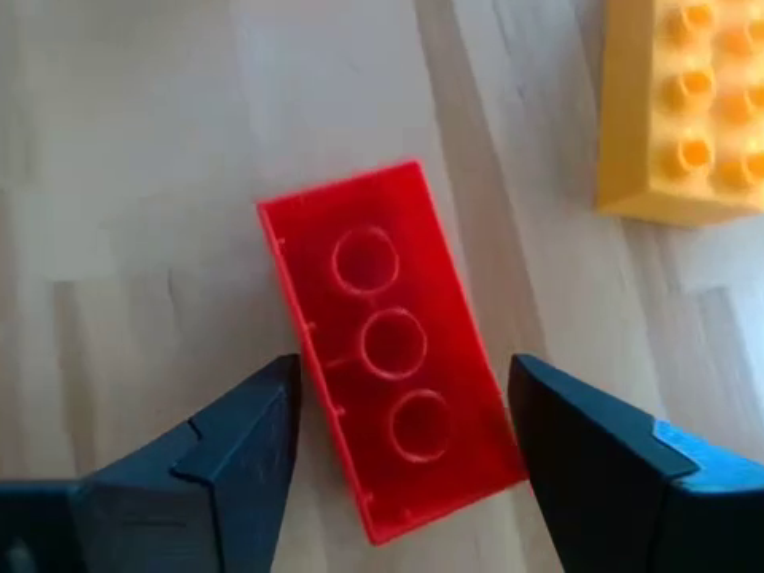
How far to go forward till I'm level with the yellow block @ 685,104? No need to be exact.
About 1in.

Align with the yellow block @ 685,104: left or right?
That's right.

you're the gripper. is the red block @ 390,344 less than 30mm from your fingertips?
Yes.

